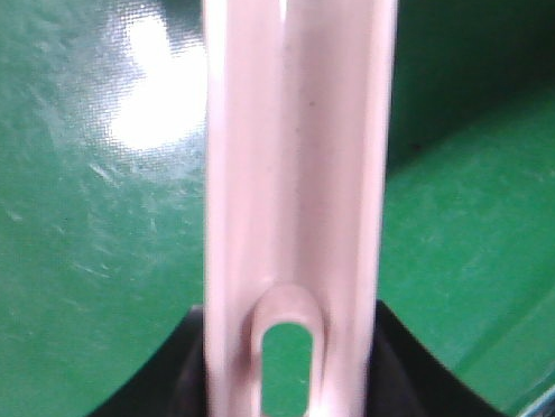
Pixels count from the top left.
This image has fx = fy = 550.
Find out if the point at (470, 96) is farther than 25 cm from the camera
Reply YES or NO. NO
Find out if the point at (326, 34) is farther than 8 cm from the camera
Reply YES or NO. YES
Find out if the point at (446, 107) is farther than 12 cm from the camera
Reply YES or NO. YES
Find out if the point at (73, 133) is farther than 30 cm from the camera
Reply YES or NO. NO
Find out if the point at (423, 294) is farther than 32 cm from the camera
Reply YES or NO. NO
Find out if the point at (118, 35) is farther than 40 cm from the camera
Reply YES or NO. NO
